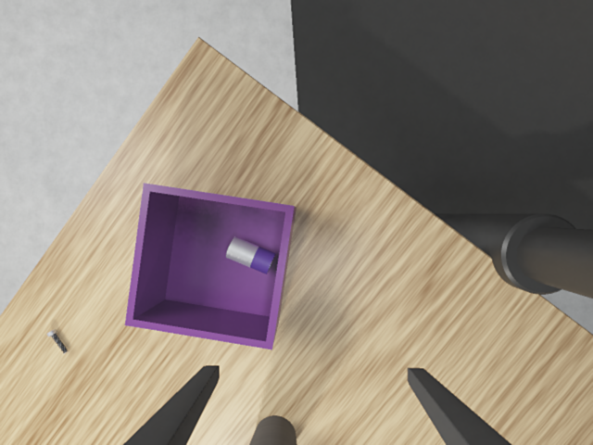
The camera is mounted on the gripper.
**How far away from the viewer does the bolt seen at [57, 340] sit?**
about 34.3 centimeters

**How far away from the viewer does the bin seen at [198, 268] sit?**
about 33.8 centimeters

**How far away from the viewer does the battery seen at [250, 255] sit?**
about 30.9 centimeters

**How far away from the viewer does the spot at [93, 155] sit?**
about 125.8 centimeters

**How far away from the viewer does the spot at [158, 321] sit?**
about 28.1 centimeters

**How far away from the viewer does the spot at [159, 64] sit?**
about 123.5 centimeters

